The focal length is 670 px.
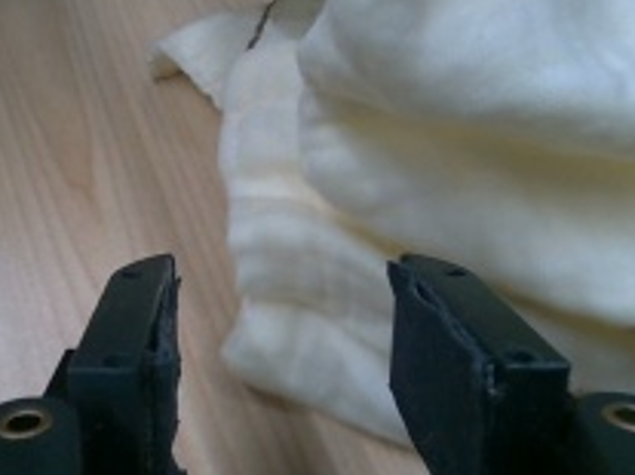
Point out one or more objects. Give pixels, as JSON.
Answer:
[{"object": "cloth", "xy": [559, 124]}]

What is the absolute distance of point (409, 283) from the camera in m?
0.09

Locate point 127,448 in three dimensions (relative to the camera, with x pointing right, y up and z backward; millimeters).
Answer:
(-18, -20, -60)

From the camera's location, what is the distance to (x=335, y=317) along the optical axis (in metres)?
0.12

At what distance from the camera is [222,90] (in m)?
0.16

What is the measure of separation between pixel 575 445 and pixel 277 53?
0.10 meters

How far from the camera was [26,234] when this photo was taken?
14.8 centimetres

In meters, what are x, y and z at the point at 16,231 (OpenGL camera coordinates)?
(-0.071, 0.002, -0.149)

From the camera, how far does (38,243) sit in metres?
0.15

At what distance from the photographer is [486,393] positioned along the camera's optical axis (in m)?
0.07

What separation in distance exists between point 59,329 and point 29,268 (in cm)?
1.8

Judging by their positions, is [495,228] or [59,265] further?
[59,265]

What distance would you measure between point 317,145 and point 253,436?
56 mm

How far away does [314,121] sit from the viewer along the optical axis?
0.11 m

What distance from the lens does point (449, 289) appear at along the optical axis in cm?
8.7

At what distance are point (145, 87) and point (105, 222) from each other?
0.04 m

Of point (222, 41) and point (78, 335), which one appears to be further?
point (222, 41)

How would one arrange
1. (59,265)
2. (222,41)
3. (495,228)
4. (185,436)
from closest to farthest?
(495,228) → (185,436) → (59,265) → (222,41)
